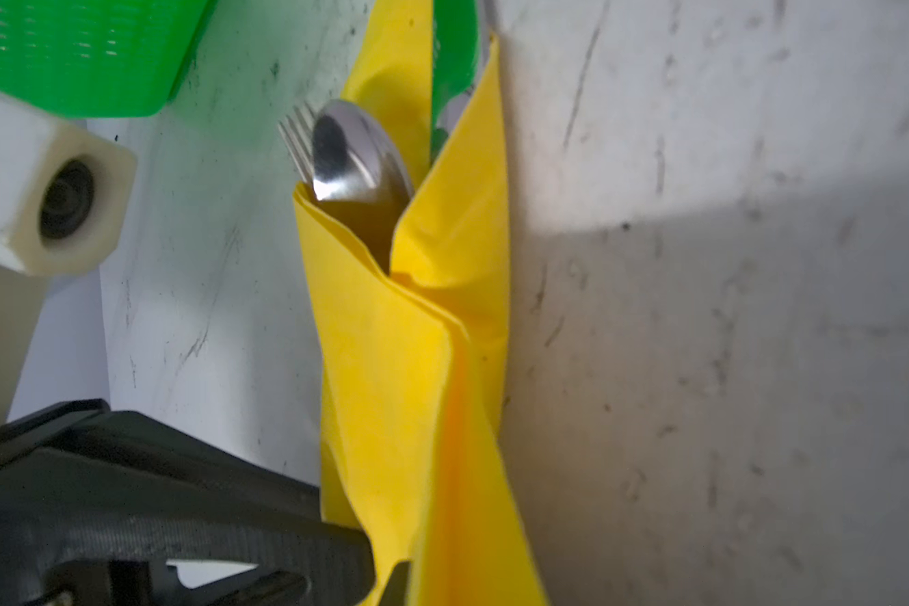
If the robot picked up the green basket at [62, 11], would it need to carry it left or right to reach the yellow napkin at [414, 327]? Return JSON.
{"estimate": "right"}
What depth direction, closer to the camera or farther from it, takes the yellow napkin at [414, 327] to the green basket at [62, 11]? Return JSON.
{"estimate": "farther"}
In the image, should the green basket at [62, 11] move up or down to reach the yellow napkin at [414, 327]? Return JSON.
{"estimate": "down"}
